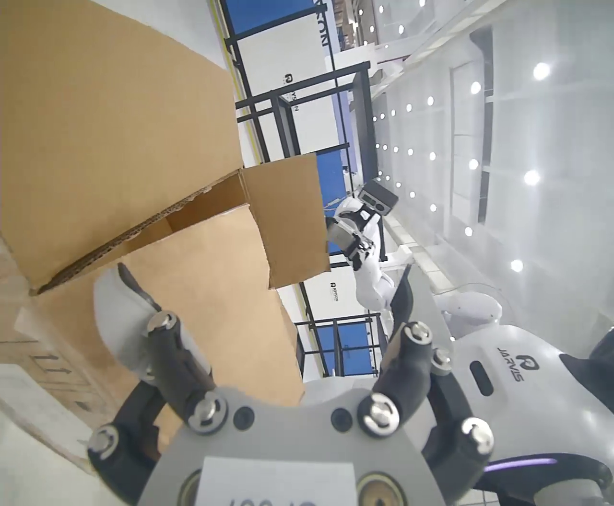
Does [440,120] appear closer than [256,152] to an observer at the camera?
No

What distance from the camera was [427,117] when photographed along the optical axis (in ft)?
15.61

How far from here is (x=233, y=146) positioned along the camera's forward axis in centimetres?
28.9

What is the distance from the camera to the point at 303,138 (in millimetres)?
2714

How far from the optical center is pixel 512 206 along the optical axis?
3586mm

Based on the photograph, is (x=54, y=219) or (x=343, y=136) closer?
(x=54, y=219)

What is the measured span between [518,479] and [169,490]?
513 millimetres

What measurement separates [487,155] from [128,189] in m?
5.31

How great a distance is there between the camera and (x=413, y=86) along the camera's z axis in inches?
191.74

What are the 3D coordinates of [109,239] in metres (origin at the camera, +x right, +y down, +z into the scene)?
(-0.095, -0.009, 0.115)

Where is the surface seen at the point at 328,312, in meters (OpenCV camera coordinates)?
(0.569, 0.900, 3.751)

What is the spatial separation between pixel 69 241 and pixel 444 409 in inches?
6.21

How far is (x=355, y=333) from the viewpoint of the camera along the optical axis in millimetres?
3441

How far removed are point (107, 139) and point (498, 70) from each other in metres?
5.28

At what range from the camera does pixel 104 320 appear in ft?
0.26

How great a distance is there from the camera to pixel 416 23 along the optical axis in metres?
3.92

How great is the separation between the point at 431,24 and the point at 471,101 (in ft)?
4.95

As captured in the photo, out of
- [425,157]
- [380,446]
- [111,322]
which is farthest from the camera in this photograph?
[425,157]

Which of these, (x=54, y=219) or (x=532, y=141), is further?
(x=532, y=141)

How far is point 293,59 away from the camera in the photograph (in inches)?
93.44

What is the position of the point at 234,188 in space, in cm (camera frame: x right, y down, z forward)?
(-9.0, -10.5, 35.1)

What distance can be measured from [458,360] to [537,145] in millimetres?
4442

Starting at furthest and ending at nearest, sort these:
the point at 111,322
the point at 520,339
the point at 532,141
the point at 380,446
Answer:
the point at 532,141, the point at 520,339, the point at 111,322, the point at 380,446
